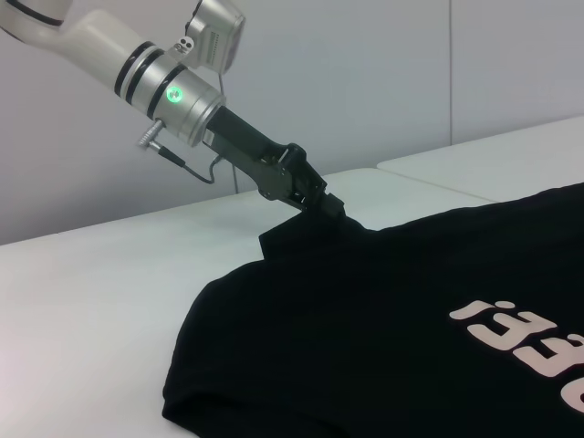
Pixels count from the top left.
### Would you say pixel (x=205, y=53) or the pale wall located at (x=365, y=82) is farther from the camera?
Probably the pale wall located at (x=365, y=82).

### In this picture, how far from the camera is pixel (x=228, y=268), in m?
0.542 meters or so.

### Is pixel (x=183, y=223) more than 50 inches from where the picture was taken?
No

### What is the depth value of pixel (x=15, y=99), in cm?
It's roughly 72.1 centimeters from the lens.

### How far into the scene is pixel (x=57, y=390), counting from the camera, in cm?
Pixel (x=57, y=390) sits about 37.3 centimeters away.

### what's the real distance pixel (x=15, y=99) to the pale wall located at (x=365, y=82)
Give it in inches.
Best guess: 20.4 inches.

